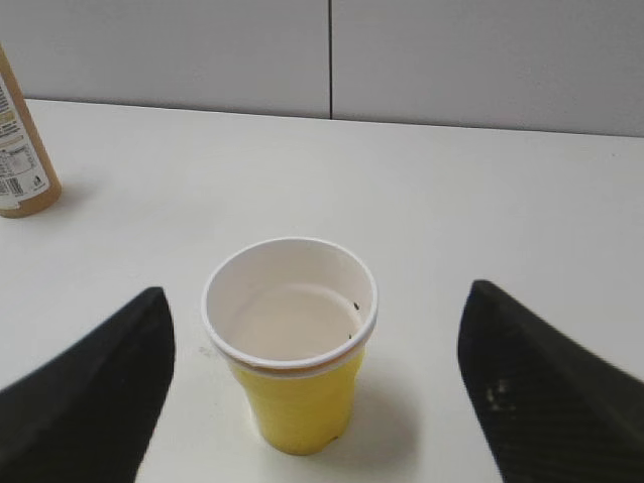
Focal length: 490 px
how much farther the point at x=527, y=136 is than the point at x=327, y=266 (inches): 9
depth reading for the point at x=41, y=414 (inches): 3
lens-to-cup at x=296, y=399 distance (inches): 8
estimated 3D distance, the point at x=327, y=266 to the cup at x=296, y=399 (inches): 2
measured depth of the point at x=210, y=201 (inches): 15
